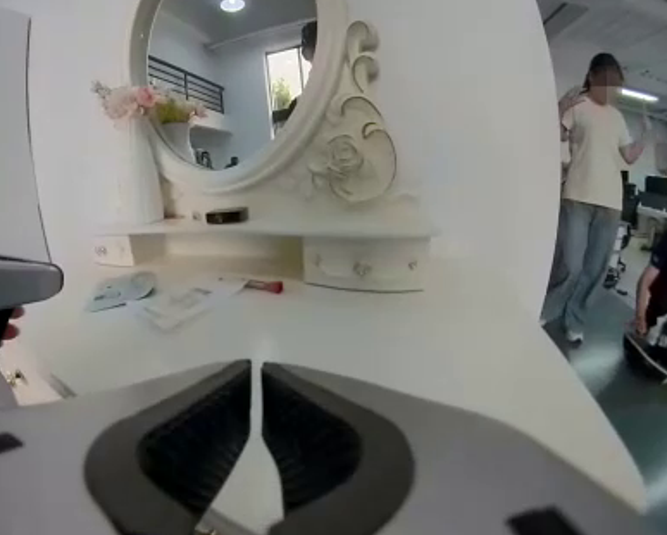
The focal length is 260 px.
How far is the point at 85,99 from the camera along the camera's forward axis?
43.3cm

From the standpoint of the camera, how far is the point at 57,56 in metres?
0.384

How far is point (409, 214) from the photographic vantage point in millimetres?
441

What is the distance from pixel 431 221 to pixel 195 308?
39.7 centimetres

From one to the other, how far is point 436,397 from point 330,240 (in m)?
0.225

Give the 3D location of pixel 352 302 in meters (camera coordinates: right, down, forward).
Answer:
(0.025, 0.045, 0.340)

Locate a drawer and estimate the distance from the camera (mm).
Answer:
[367,259], 350 mm

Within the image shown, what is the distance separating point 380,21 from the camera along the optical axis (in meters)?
0.343

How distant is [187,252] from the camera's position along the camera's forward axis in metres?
0.529

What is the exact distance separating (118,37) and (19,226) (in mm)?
891

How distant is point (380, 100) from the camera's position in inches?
15.26

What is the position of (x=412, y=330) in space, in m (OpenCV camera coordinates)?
(0.085, 0.067, 0.284)

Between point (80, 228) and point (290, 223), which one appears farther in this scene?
point (80, 228)

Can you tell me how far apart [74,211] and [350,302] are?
0.940 m

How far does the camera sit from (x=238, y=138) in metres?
0.462

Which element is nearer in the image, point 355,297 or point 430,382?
point 430,382

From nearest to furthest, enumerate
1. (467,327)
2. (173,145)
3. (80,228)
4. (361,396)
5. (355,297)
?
1. (361,396)
2. (467,327)
3. (355,297)
4. (173,145)
5. (80,228)

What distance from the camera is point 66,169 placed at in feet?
1.761
